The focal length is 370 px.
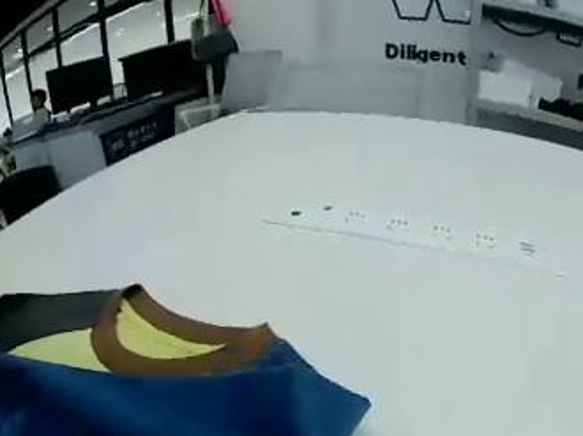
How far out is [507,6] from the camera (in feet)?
4.46

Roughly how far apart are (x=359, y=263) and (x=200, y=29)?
2499 millimetres

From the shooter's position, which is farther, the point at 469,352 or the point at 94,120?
the point at 94,120

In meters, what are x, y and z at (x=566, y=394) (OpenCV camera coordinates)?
(0.157, 0.091, 0.151)

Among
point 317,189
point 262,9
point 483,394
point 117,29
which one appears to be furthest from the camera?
point 117,29

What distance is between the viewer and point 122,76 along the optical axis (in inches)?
140.85

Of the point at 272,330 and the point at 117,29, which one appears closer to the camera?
the point at 272,330

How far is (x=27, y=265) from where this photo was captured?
356 mm

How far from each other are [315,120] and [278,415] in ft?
2.58

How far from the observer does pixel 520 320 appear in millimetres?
212

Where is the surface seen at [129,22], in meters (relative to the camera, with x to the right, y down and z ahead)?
(-1.716, -2.213, 3.373)

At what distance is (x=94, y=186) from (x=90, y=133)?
4.944ft

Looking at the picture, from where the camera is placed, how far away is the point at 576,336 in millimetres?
190

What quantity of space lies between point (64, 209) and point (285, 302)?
444 mm

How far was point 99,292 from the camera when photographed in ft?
0.92

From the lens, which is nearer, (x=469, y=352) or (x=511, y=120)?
(x=469, y=352)

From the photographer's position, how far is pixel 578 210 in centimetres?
37.0

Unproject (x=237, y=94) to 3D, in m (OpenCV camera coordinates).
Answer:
(-0.339, -0.798, 2.271)

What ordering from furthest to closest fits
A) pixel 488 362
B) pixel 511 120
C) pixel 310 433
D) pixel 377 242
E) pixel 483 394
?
pixel 511 120, pixel 377 242, pixel 488 362, pixel 483 394, pixel 310 433

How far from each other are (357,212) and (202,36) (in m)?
2.38

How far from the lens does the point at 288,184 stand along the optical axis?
466 mm

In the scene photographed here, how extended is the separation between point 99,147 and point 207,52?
3.171 ft

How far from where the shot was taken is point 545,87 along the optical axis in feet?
5.36
